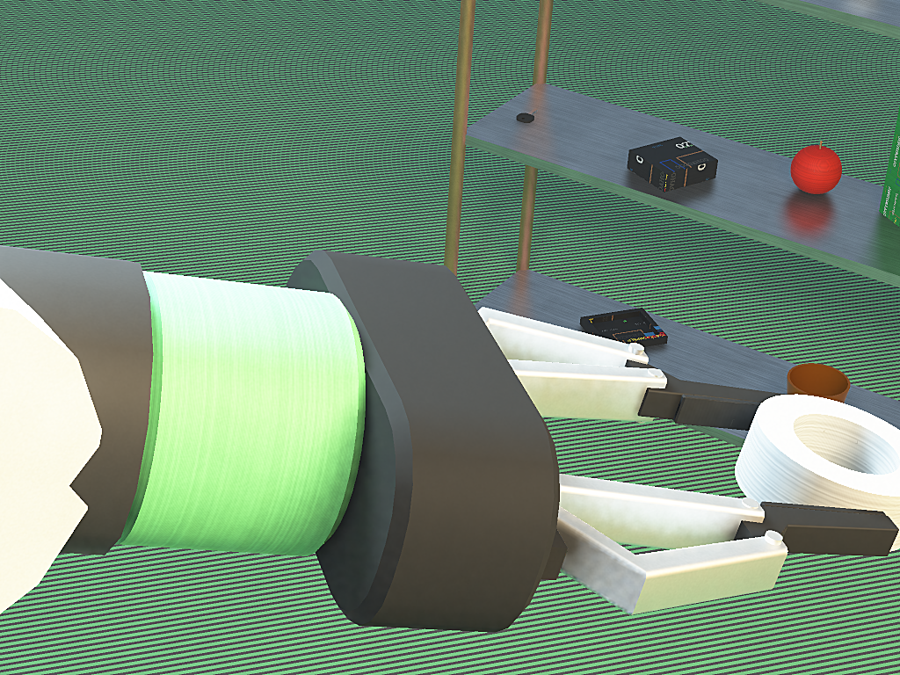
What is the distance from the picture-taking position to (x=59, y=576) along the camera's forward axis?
215.9cm

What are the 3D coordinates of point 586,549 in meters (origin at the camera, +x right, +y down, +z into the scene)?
(0.033, 0.052, 0.467)

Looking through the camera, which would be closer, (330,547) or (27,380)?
(27,380)

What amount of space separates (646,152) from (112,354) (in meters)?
2.007

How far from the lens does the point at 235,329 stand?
0.457 meters

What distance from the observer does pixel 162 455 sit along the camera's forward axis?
445 mm

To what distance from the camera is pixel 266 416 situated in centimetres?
45.2

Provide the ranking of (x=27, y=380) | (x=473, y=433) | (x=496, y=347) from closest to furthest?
(x=27, y=380) < (x=473, y=433) < (x=496, y=347)

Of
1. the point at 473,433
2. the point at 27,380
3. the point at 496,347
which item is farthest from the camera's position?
the point at 496,347

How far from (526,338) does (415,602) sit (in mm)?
133

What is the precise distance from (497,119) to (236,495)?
2.099 metres

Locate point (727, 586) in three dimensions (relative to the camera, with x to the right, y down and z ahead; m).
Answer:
(0.069, 0.062, 0.481)

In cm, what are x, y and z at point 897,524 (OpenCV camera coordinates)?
(12.4, 5.2, 53.2)

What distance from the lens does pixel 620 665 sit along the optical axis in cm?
208.5

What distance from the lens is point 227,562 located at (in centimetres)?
219.7

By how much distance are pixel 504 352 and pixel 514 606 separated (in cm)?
12.2

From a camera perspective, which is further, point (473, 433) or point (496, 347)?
point (496, 347)

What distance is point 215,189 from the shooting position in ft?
9.751

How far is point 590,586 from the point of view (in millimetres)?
469

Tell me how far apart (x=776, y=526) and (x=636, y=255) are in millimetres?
2383

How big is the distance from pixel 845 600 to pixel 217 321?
1.844 metres

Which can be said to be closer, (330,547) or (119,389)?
(119,389)

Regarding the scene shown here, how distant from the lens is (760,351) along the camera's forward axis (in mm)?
2658
